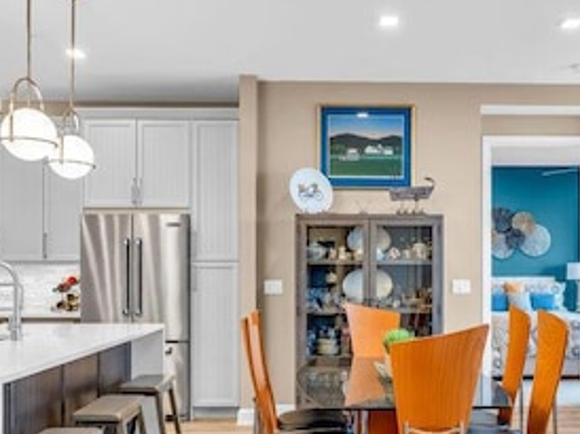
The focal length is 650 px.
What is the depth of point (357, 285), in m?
4.855
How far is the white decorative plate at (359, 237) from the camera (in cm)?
485.9
